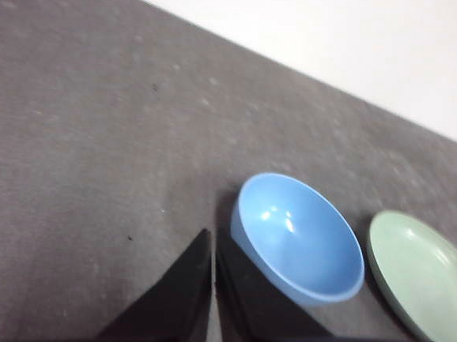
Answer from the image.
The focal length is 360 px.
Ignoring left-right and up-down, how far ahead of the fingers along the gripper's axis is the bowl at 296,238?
Roughly 22 centimetres
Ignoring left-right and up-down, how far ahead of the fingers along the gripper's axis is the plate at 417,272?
Roughly 27 centimetres
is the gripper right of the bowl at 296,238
No
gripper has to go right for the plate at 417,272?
Yes
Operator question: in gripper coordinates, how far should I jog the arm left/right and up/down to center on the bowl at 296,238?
Right by 9 centimetres, down by 15 centimetres
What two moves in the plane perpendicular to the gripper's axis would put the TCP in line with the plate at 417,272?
Right by 26 centimetres, down by 23 centimetres
